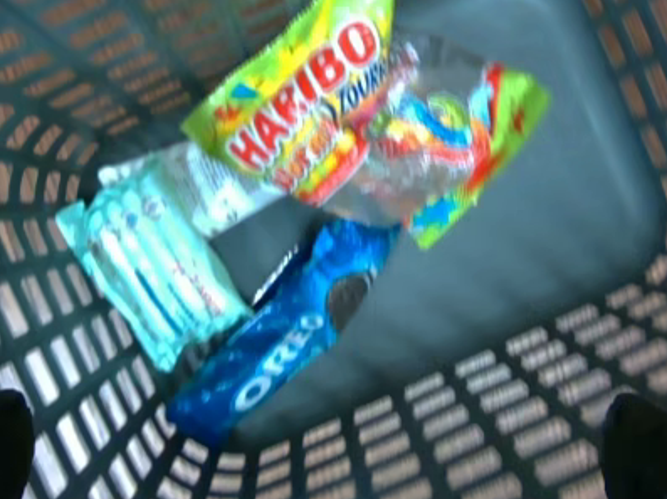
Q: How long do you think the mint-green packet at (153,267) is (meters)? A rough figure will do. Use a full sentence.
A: At full length, the mint-green packet at (153,267) measures close to 0.11 m.
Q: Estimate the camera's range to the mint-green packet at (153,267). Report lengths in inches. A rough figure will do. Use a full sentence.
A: From where the picture was taken, the mint-green packet at (153,267) is about 13 in away.
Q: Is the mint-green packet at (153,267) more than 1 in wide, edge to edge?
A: Yes.
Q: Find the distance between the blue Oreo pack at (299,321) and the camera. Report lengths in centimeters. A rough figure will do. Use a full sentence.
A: Along the camera's viewing axis, the blue Oreo pack at (299,321) is 35 cm out.
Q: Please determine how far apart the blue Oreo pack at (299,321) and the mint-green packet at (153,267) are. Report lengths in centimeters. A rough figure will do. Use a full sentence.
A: The blue Oreo pack at (299,321) and the mint-green packet at (153,267) sit about 10 cm from each other.
